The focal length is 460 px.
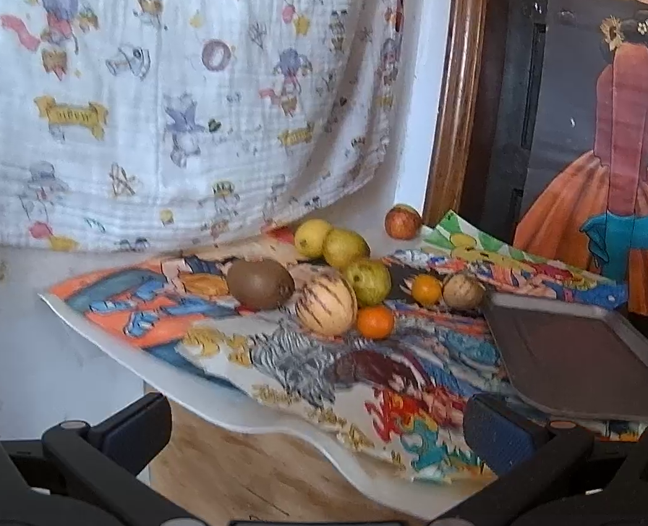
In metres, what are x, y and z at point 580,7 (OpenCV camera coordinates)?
(0.615, -0.621, 0.851)

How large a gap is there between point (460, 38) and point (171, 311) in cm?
78.5

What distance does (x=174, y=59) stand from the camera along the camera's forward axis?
39.8 cm

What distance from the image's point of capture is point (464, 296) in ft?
1.605

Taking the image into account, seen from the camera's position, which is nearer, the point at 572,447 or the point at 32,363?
the point at 572,447

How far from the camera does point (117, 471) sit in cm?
7.1

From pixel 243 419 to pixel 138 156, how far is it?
27.2 cm

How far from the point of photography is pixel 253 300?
1.333ft

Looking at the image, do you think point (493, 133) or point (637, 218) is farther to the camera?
point (493, 133)

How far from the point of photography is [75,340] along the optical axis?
0.411m

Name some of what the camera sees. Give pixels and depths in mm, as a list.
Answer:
- grey metal tray (579, 351): 420 mm
- striped pale melon (326, 303): 374 mm
- small orange (375, 321): 387 mm
- reddish apple-like fruit (404, 221): 831 mm
- brown kiwi (260, 284): 403 mm
- hanging printed sheet (96, 42): 329 mm

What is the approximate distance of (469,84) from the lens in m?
0.835

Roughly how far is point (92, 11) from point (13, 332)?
0.972ft

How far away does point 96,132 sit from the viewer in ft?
1.161

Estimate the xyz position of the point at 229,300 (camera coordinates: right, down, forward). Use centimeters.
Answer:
(-9.0, 3.6, 43.4)

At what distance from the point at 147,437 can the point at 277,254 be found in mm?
499

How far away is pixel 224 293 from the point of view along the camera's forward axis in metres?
0.445

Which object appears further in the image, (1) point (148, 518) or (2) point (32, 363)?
(2) point (32, 363)
